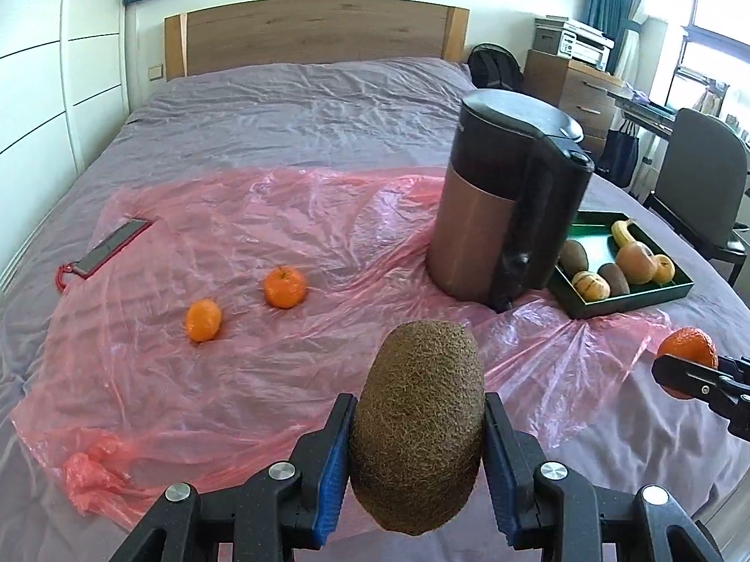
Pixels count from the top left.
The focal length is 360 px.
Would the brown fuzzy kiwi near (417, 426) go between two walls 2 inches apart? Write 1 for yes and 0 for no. 1
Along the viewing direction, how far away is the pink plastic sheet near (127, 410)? Somewhere near 10.0 inches.
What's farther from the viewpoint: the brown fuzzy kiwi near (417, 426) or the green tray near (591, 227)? The green tray.
